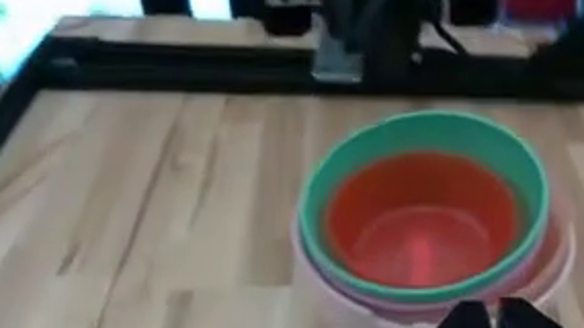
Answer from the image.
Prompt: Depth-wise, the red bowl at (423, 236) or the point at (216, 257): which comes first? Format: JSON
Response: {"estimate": "red bowl at (423, 236)"}

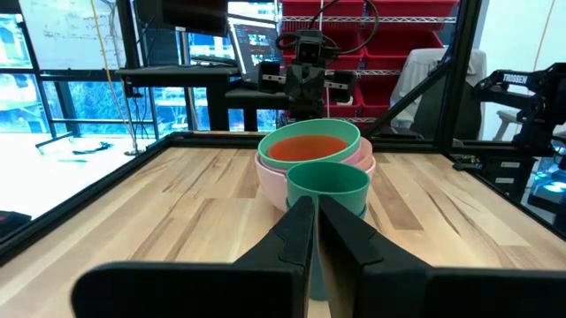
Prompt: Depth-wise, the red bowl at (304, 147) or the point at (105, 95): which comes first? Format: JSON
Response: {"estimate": "red bowl at (304, 147)"}

